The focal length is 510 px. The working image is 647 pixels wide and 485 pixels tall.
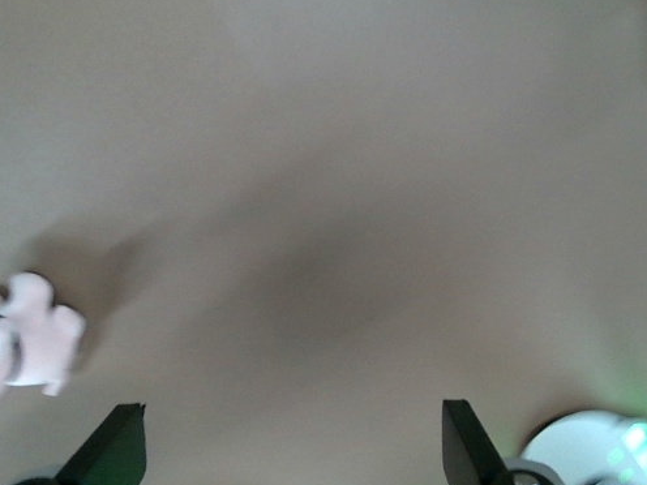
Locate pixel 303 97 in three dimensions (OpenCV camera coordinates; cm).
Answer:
(-2.0, -14.6, 50.1)

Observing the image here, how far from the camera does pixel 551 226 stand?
559 millimetres

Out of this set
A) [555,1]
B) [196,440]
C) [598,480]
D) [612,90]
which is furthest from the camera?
[196,440]

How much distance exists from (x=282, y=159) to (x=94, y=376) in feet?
1.193

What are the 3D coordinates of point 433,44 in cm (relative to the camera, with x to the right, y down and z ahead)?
(10.7, -19.3, 48.3)

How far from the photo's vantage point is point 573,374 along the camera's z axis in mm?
638

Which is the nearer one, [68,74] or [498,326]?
[68,74]

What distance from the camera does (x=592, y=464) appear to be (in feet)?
1.947

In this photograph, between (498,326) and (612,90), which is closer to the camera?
(612,90)

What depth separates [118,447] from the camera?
132 mm

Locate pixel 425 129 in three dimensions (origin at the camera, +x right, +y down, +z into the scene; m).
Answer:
(0.105, -0.116, 0.515)

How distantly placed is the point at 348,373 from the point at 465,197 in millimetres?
259

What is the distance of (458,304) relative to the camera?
0.596 m

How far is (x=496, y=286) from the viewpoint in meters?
0.588

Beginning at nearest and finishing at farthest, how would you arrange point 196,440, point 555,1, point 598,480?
point 555,1 → point 598,480 → point 196,440

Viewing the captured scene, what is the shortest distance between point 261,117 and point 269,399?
353mm

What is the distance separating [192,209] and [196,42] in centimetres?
17.2

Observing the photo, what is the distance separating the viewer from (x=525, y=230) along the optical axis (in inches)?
22.07

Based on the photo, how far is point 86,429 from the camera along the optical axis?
2.171ft

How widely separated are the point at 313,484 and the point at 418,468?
0.475 ft

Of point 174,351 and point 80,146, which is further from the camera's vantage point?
point 174,351

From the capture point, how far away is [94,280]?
0.578 m

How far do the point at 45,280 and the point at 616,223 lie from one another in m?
0.642
